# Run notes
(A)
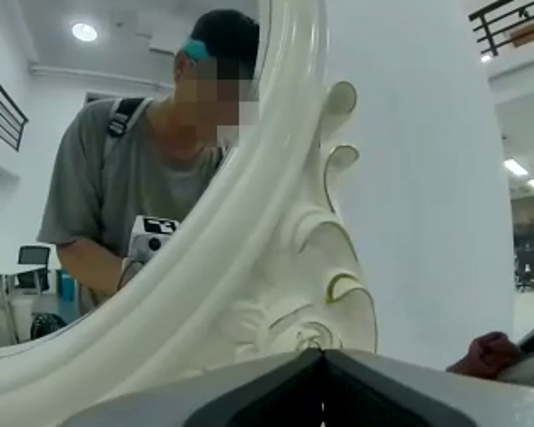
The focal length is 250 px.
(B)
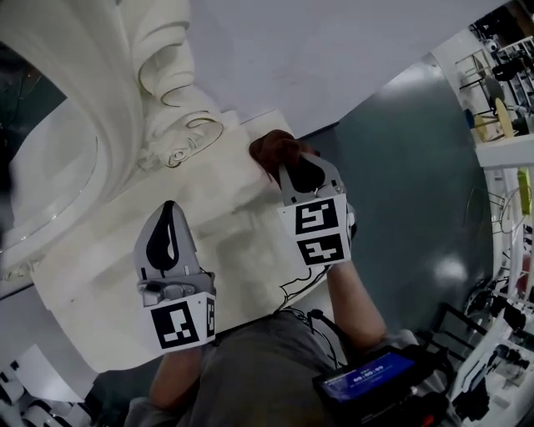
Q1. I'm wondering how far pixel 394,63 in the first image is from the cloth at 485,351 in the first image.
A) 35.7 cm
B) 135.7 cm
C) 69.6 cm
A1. A

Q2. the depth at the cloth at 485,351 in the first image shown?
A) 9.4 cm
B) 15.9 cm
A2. B

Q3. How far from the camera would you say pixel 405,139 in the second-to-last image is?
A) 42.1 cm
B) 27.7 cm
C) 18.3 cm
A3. B

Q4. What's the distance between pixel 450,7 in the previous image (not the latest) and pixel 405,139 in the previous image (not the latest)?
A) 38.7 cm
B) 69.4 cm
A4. B

